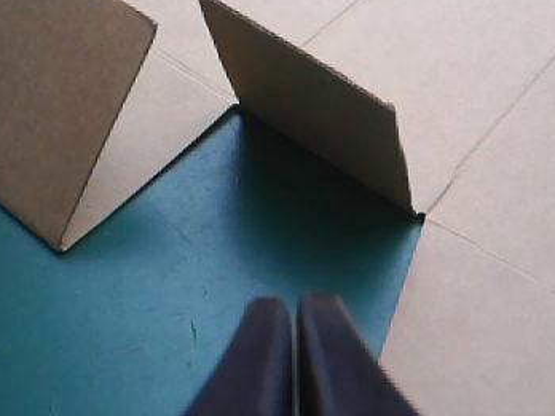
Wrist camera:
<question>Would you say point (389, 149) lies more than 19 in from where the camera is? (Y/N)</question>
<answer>N</answer>
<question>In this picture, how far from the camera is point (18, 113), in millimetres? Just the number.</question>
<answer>318</answer>
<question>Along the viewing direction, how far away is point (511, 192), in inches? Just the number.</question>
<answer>13.1</answer>
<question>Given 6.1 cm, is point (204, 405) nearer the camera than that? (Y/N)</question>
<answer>N</answer>
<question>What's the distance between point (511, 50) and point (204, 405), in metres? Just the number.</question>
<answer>0.333</answer>
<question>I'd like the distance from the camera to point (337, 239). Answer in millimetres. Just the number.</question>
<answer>317</answer>
